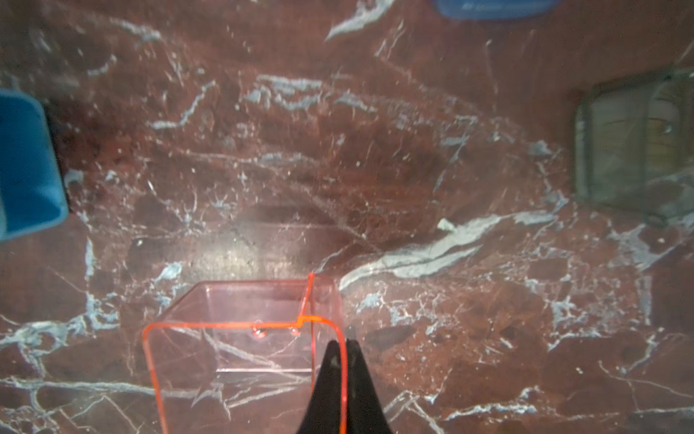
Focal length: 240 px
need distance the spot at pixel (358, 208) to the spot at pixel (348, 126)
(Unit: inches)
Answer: 1.5
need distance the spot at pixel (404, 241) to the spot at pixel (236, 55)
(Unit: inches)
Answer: 4.5
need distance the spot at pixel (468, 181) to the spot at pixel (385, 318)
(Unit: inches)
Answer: 3.3
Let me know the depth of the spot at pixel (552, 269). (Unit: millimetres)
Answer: 133
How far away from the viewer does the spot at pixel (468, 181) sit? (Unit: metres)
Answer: 0.122
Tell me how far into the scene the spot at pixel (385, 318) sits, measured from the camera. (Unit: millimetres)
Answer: 141
